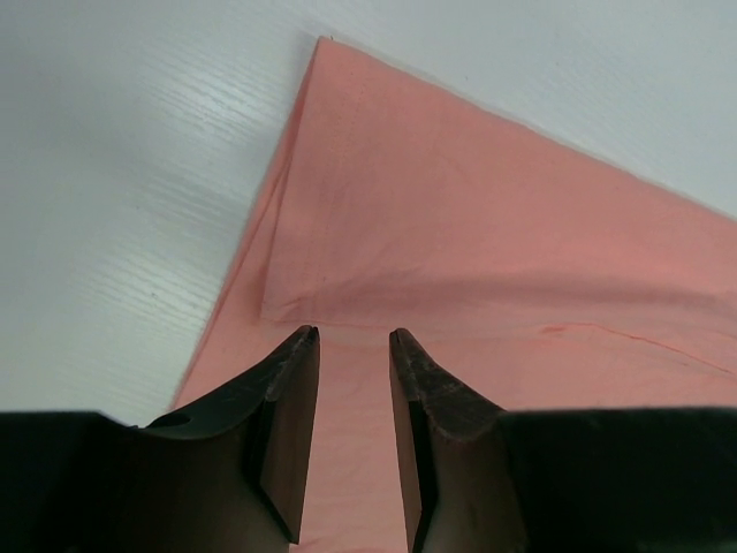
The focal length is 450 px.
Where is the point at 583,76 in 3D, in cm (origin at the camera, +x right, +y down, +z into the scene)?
(10.6, -10.4, 22.4)

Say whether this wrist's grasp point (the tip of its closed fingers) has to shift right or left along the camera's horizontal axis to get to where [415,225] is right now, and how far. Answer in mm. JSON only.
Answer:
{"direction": "right", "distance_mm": 28}

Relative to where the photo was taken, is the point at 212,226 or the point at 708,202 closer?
the point at 212,226

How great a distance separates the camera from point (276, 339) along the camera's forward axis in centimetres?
23.4

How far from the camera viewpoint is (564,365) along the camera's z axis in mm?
269

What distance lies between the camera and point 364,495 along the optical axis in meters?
0.272

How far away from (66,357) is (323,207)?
5.72 inches

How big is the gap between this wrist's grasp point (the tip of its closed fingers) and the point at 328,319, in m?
0.088

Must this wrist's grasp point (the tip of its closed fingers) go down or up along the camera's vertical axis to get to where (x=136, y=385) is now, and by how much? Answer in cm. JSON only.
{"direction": "down", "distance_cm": 3.6}

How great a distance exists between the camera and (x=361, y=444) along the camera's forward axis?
0.857 ft

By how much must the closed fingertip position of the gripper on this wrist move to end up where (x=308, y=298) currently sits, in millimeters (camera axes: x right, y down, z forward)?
(-27, -8, 81)

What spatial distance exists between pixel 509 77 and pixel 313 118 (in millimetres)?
98

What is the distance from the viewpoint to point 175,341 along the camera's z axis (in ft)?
0.738

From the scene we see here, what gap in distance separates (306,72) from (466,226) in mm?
107

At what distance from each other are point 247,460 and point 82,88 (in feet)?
0.631

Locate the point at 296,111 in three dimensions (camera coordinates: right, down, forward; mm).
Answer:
(-34, -78, 205)

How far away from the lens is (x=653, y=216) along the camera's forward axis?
9.88 inches

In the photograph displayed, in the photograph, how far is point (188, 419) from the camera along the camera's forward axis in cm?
7.3

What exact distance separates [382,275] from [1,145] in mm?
177

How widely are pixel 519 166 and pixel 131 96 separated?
0.604 ft

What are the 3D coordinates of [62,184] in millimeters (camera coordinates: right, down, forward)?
(-136, -43, 197)

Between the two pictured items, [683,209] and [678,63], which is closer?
[678,63]

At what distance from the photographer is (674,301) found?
26.6 centimetres

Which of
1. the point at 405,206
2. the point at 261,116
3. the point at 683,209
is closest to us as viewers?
the point at 261,116

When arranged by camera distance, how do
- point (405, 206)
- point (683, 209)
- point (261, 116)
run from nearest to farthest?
point (261, 116) < point (405, 206) < point (683, 209)

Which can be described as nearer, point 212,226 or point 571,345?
point 212,226

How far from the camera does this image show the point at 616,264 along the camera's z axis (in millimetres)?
254
